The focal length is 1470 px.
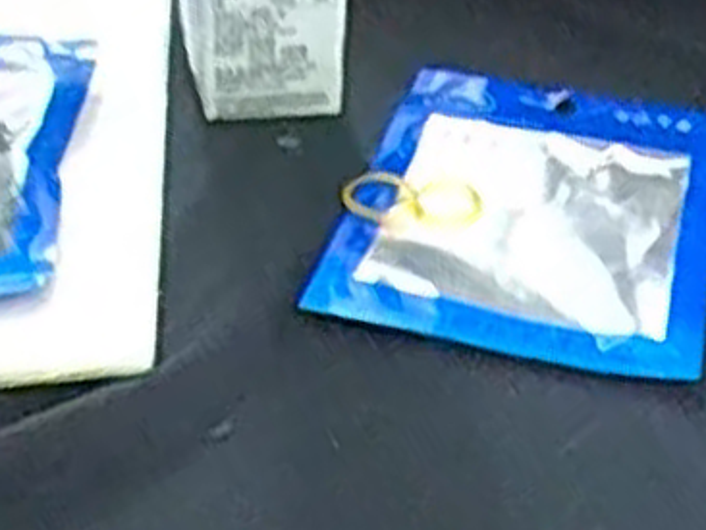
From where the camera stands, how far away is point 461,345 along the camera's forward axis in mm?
345

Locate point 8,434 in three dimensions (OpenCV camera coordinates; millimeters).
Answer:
(-71, 35, 311)

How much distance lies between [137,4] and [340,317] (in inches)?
10.00

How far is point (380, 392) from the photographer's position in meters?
0.342

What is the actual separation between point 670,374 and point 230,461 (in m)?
0.103

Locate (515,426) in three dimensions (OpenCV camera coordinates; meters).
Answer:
(0.037, 0.037, 0.336)

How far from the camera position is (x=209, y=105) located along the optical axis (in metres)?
0.431

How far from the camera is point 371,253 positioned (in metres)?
0.378

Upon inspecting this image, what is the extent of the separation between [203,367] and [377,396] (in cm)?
4.0

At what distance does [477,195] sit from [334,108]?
59 millimetres

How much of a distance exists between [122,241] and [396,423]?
84mm

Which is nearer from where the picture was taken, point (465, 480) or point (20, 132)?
point (465, 480)

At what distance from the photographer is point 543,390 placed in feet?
1.119

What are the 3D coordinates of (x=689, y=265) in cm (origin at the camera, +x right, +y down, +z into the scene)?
(8.8, 0.0, 37.8)

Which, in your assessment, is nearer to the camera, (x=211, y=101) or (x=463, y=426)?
(x=463, y=426)

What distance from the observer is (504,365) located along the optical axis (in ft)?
1.129

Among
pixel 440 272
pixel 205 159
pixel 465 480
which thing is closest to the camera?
pixel 465 480

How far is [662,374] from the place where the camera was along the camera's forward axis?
0.339 meters

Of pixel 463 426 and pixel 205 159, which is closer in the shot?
pixel 463 426

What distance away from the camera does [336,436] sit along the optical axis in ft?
1.106

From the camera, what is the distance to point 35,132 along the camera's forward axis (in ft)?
1.337

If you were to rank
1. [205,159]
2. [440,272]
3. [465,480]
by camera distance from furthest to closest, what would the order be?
[205,159] → [440,272] → [465,480]
